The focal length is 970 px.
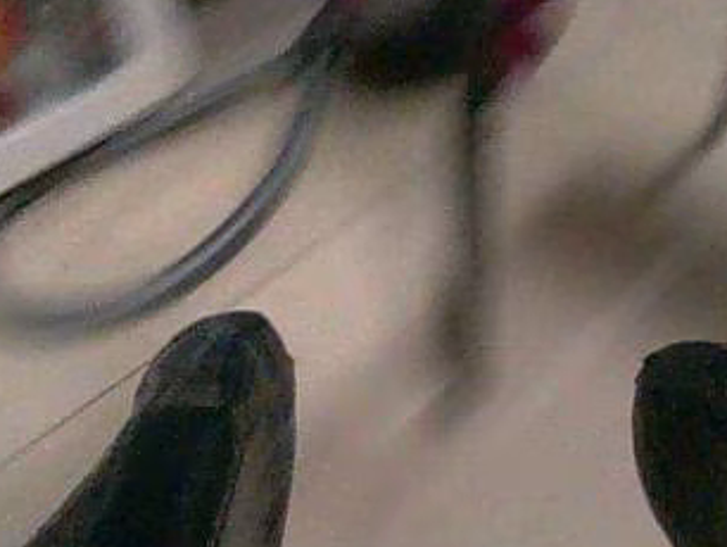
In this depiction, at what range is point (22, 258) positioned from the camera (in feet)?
3.544

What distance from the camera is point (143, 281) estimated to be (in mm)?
1016

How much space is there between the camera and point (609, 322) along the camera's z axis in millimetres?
914

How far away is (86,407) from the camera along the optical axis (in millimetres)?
923

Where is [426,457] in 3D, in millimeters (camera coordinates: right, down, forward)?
(56, 163, 844)

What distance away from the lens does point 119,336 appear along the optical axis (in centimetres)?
98.2

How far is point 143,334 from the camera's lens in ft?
3.215

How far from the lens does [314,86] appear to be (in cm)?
119.7

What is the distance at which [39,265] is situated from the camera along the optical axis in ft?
3.502

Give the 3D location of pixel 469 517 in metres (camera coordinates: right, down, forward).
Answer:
(0.090, 0.205, 0.803)

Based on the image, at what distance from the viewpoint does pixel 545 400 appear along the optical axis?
0.866 meters
